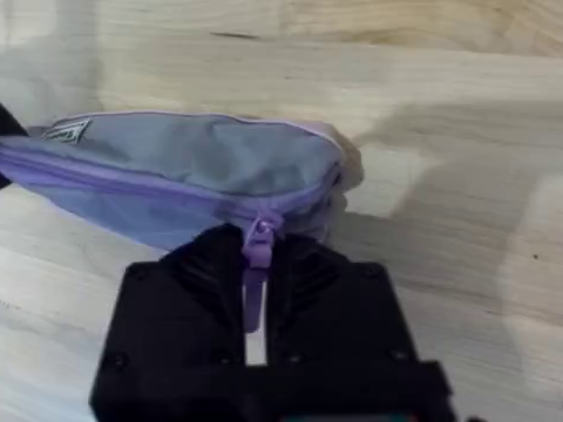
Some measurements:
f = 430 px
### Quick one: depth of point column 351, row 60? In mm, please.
255 mm

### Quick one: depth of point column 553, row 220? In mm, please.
238 mm

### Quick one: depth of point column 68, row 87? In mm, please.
308 mm

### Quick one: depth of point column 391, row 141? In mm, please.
254 mm

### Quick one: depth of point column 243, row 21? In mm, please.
269 mm

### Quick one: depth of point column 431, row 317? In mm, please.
259 mm

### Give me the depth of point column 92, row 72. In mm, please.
301 mm

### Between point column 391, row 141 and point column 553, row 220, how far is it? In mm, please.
94 mm

